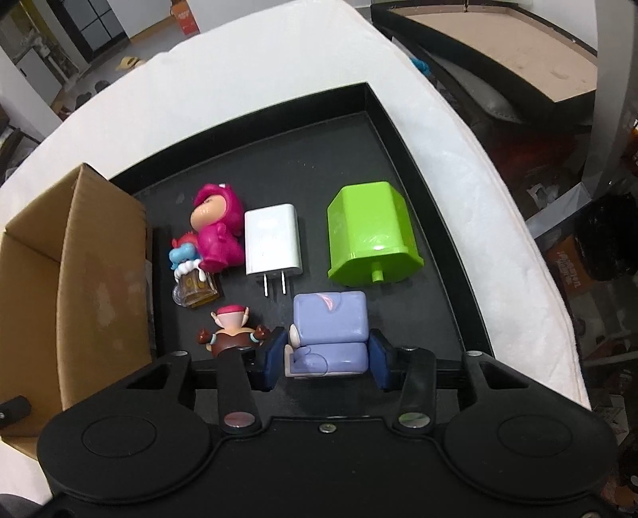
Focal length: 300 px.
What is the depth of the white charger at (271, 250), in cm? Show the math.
Real span ≈ 3.5 cm
Opposite edges: (245, 253), (300, 248)
Span in the image = sqrt((300 - 245)^2 + (253 - 248)^2) = 55 px
Depth = focal length * real span / span in the image = 300 * 3.5 / 55 = 19.1 cm
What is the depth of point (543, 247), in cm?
44.9
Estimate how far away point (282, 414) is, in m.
0.16
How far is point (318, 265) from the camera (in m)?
0.19
